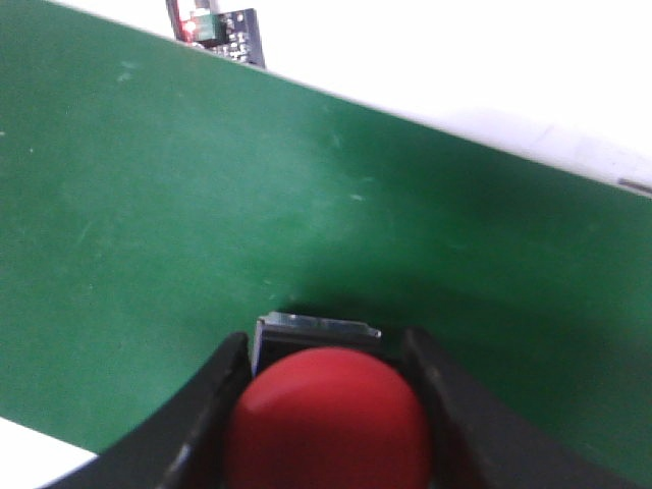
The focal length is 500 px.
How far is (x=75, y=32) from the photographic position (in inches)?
6.02

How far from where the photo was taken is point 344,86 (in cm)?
21.5

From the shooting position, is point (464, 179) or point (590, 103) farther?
point (590, 103)

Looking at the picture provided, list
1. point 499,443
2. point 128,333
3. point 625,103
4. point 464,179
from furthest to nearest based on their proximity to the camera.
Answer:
1. point 625,103
2. point 128,333
3. point 464,179
4. point 499,443

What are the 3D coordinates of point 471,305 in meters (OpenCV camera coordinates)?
(0.046, 0.022, 0.155)

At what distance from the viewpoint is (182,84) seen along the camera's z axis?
0.152m

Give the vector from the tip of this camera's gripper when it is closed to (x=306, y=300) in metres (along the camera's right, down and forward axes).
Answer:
(-0.008, -0.010, 0.045)

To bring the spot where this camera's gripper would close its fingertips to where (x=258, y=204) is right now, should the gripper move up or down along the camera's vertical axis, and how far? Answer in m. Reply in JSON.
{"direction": "up", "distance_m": 0.041}

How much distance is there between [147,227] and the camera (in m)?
0.163

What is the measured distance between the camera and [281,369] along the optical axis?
9.0cm

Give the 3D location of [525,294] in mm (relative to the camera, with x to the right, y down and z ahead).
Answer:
(61, 19, 152)

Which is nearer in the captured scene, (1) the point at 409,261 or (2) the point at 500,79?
(1) the point at 409,261

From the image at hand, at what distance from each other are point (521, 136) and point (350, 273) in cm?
10.5

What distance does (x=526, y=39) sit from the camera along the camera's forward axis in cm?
20.3

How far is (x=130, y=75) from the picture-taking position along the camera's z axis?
0.154 meters

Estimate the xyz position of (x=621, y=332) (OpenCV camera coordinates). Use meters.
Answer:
(0.089, 0.030, 0.151)

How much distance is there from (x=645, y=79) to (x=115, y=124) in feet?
0.652

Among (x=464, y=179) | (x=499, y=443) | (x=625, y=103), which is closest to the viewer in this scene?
(x=499, y=443)

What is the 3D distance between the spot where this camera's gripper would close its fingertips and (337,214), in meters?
0.053

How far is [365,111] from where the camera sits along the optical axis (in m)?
0.147

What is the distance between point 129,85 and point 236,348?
0.096 metres

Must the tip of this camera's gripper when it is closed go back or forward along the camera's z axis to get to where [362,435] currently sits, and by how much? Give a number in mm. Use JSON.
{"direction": "back", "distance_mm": 34}

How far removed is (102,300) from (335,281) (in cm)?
8.0

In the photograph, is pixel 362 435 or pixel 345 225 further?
pixel 345 225

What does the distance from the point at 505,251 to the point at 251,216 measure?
0.256 feet

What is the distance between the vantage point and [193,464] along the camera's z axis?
0.068 m
